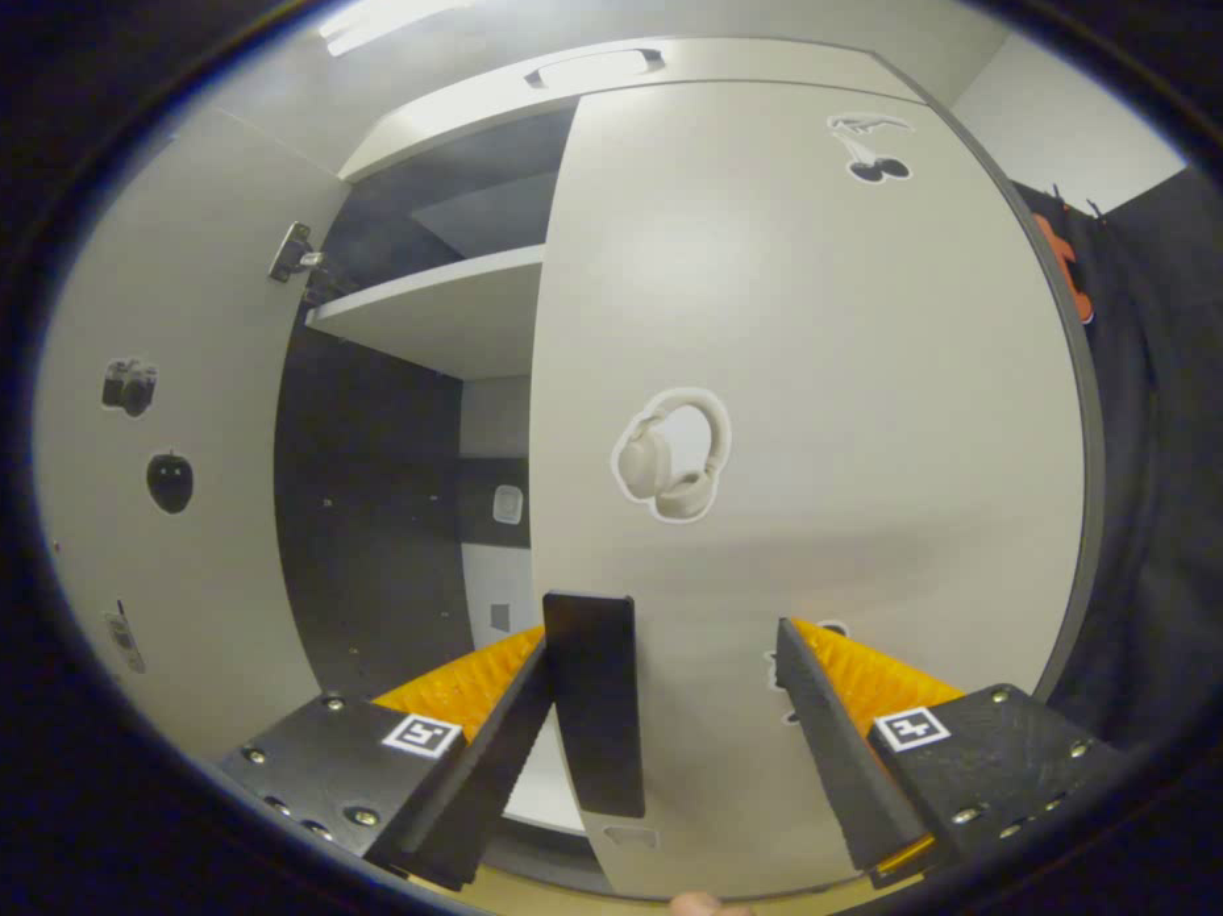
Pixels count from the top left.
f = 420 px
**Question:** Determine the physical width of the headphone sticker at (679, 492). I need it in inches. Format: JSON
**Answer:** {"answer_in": 1.5}

